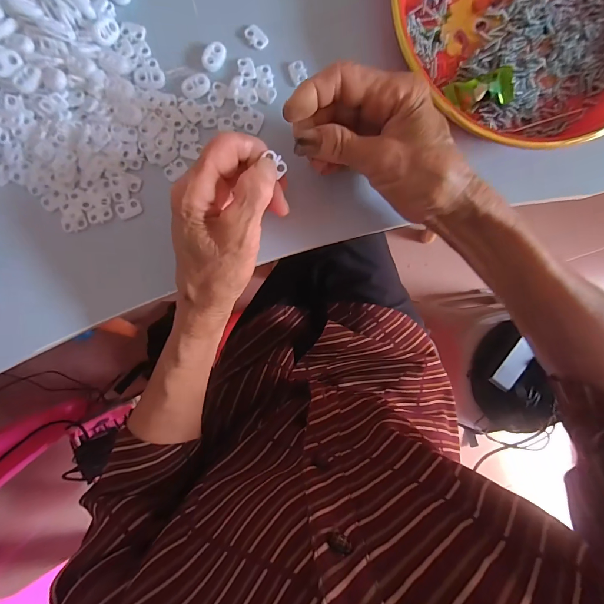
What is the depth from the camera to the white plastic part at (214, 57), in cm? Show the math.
Edges: (213, 41), (213, 72)
Actual span across the view ≈ 2.4 cm
Span in the image = 72 − 41 = 31 px
Focal length ≈ 340 px
Depth = focal length × actual span / span in the image = 340 × 2.4 / 31 = 26.3 cm
